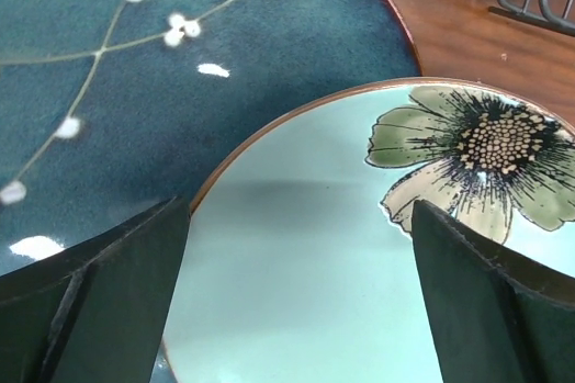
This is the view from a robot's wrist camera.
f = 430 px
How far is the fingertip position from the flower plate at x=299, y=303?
around 5.7 centimeters
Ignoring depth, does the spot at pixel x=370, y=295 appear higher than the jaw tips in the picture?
no
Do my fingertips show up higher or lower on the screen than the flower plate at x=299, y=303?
higher
